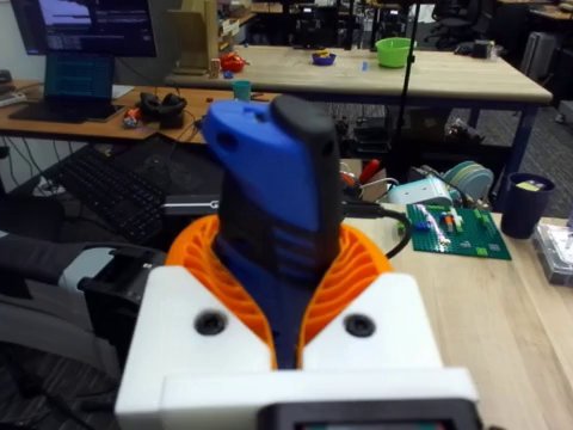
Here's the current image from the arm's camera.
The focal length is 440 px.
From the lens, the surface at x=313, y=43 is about 3.176 m away.
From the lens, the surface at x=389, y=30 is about 3.368 m away.
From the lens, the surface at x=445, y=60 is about 2.833 m away.
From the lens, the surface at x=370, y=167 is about 1.246 m away.
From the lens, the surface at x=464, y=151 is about 2.432 m away.
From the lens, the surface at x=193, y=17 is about 2.286 m away.
